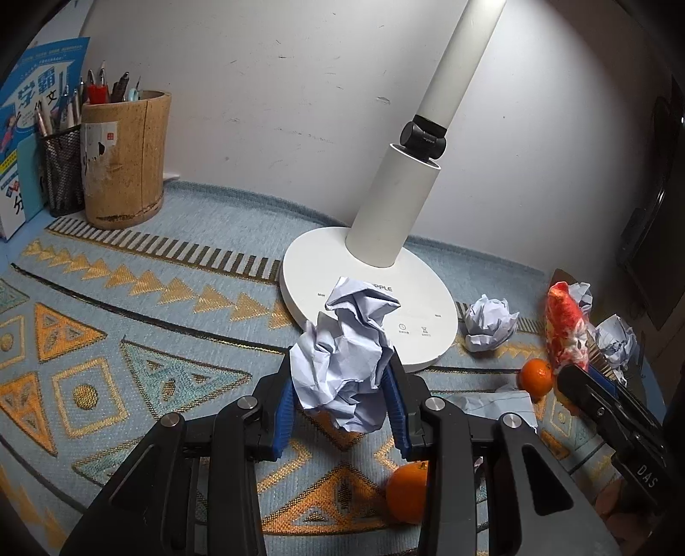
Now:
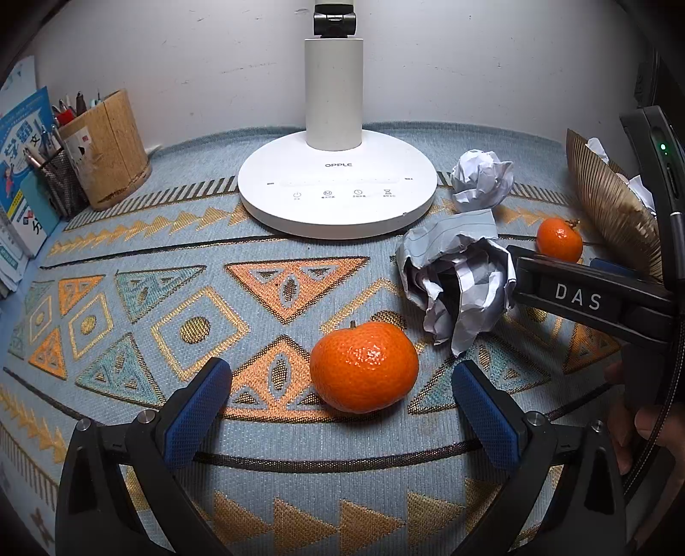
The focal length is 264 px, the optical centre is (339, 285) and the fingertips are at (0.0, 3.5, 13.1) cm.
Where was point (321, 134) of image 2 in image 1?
[367, 246]
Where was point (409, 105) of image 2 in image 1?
[433, 224]
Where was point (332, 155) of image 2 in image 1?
[372, 272]
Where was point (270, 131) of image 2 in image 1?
[302, 211]
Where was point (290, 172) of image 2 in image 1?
[333, 281]
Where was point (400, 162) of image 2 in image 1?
[430, 294]
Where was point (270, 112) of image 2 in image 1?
[306, 190]
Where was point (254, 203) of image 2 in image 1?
[303, 312]
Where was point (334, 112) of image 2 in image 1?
[388, 231]
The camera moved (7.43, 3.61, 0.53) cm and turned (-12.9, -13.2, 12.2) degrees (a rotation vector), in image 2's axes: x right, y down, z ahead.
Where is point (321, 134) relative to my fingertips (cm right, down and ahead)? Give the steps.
Match in image 1: (367, 246)
Lens distortion: large, but it has little effect on this depth
With the camera's turn undone = (367, 246) rotated by (12.9, 13.2, -12.2) degrees = (418, 166)
Parallax in x = 418 − 321 = 97 px
Pixels from centre = 418 − 339 = 79 px
Depth = (focal length × move right − pixels from centre × move ahead) / parallax = (264 × 7.43 − 79 × 0.53) / 97 = (1961.52 − 41.87) / 97 = 1919.65 / 97 = 19.8 cm
Right of the camera ≈ -1.6 cm
Down from the camera ≈ -12.9 cm
Offset = (right, down, depth) − fingertips = (-1.6, -12.9, 19.8) − (0.0, 3.5, 13.1) = (-1.6, -16.4, 6.7) cm
If I closed now, would that point be between the fingertips? no
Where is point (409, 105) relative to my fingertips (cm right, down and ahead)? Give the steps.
Match in image 1: (433, 224)
Lens distortion: too large to triangulate
Depth by eye ≈ 23.2 cm
Right of the camera ≈ 7.6 cm
Down from the camera ≈ -19.7 cm
Offset = (right, down, depth) − fingertips = (7.6, -19.7, 23.2) − (0.0, 3.5, 13.1) = (7.6, -23.2, 10.1) cm
If I closed now, would that point be between the fingertips? no
